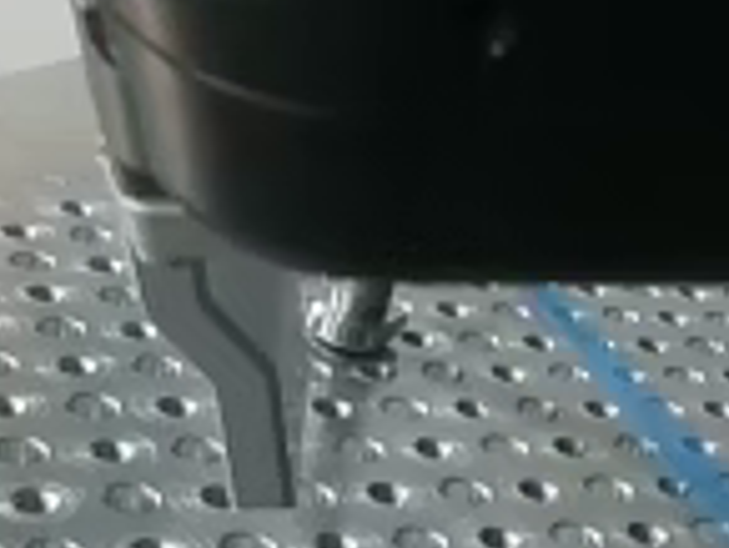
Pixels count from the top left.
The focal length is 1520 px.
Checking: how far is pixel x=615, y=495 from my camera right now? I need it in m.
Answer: 0.266 metres from the camera.
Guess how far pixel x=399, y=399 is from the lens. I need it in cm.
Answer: Depth: 28.1 centimetres.
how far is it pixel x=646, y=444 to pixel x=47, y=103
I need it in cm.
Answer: approx 18.4 centimetres
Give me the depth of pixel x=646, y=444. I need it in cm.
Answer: Pixel x=646, y=444 sits about 28.5 centimetres away.
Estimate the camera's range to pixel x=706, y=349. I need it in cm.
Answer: Roughly 33.6 centimetres.
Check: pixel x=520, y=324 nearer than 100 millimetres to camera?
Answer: No
